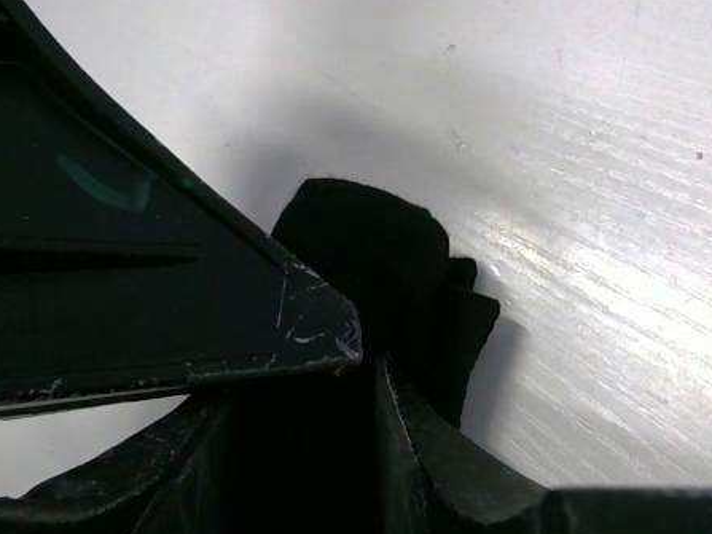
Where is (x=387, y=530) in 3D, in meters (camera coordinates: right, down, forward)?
(0.006, 0.050, 0.117)

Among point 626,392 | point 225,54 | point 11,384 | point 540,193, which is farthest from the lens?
point 225,54

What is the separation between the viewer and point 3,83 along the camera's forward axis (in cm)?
9.9

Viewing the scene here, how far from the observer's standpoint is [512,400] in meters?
0.14

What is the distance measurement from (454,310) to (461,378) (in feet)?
0.05

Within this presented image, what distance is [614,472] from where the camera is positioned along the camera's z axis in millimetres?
125

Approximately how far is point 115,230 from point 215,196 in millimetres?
18

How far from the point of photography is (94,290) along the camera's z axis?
97 millimetres

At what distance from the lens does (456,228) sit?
0.543ft

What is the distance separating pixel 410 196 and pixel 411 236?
3.6 centimetres

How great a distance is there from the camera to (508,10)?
18.1 centimetres

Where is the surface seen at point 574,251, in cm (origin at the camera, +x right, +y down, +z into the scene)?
(5.0, -0.4, 14.6)

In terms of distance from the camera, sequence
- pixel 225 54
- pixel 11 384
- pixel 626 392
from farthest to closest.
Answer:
pixel 225 54, pixel 626 392, pixel 11 384

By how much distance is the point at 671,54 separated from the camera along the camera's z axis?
0.481ft

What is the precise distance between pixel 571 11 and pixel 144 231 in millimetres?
127

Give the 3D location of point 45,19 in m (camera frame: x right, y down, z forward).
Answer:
(-0.187, -0.149, 0.375)

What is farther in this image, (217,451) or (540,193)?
(540,193)

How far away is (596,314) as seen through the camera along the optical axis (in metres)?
0.14

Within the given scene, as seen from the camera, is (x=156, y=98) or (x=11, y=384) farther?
(x=156, y=98)

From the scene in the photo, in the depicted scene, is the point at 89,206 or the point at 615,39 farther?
the point at 615,39

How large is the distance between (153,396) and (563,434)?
8.4 centimetres

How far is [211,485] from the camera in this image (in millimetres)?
102
